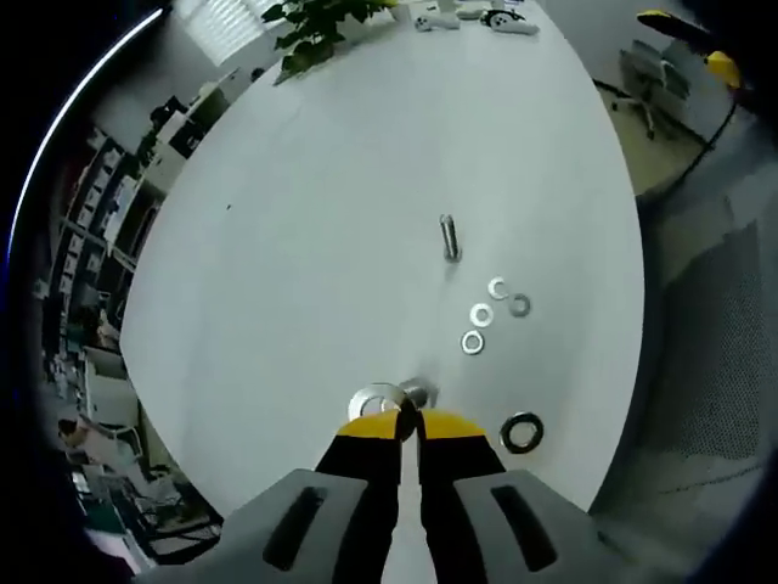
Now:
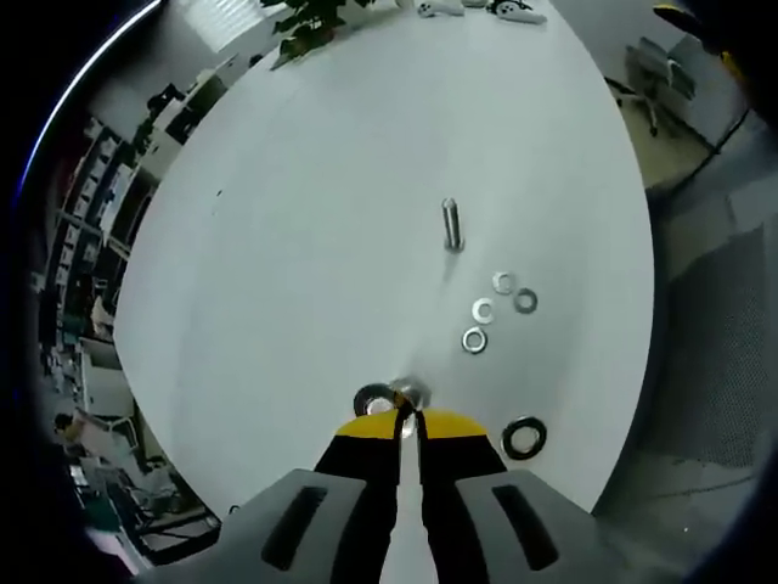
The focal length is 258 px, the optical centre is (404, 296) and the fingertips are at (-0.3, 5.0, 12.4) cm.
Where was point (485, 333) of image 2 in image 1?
[483, 336]
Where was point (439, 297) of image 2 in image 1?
[438, 304]
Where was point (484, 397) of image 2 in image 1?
[482, 394]
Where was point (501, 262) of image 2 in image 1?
[496, 270]
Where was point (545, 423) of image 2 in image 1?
[542, 418]
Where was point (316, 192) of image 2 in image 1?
[320, 206]
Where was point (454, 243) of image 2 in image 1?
[452, 254]
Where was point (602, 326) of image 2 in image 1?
[595, 328]
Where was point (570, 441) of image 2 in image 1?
[568, 438]
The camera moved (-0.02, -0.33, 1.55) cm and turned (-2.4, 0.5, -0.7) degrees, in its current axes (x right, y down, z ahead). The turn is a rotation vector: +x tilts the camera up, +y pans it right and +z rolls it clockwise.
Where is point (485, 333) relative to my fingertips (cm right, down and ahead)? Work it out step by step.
Match in image 1: (483, 336)
Lens distortion: small
Corrected for the turn = (483, 336) rotated by (2.4, -0.5, 0.7) degrees = (480, 326)
Shift in y = 326 − 333 = -7 px, too small to triangulate
Depth by eye ≈ 18.9 cm
Right of the camera ≈ 6.2 cm
Down from the camera ≈ 2.9 cm
From the fingertips = (right, down, depth) − fingertips = (6.2, 2.9, 18.9) − (-0.3, 5.0, 12.4) = (6.5, -2.1, 6.5) cm
Between the fingers? no
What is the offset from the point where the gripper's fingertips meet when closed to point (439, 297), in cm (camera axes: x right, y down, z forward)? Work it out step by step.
Match in image 1: (438, 304)
Lens distortion: small
Corrected for the turn = (438, 304) rotated by (2.4, -0.5, 0.7) degrees = (436, 294)
Shift in x = 436 − 439 = -3 px, too small to triangulate
Depth by eye ≈ 20.4 cm
Right of the camera = (x − centre x) × depth / focal length = (439 − 404) × 20.4 / 258 = 2.8 cm
Down from the camera = (y − centre y) × depth / focal length = (297 − 296) × 20.4 / 258 = 0.1 cm
From the fingertips = (right, down, depth) − fingertips = (2.8, 0.1, 20.4) − (-0.3, 5.0, 12.4) = (3.1, -4.9, 8.0) cm
Between the fingers? no
